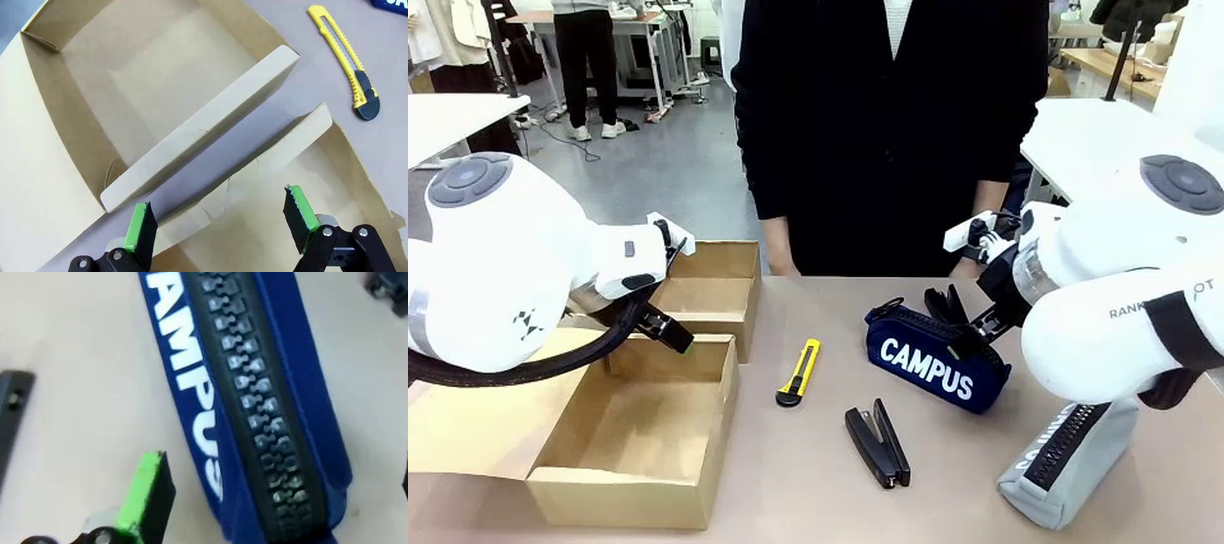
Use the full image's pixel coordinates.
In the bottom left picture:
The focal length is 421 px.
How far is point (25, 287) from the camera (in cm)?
23.5
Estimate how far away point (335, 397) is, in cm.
24.9
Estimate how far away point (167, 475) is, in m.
0.136
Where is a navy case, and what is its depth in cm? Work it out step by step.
Pixel: (297, 342)
Edge pixels: (163, 360), (309, 326)
Apparent span = √((309 - 163)² + (360 - 326)²) = 150 px
Actual span ≈ 8.3 cm
Distance = focal length · actual span / apparent span = 421 · 8.3 / 150 = 23.3 cm
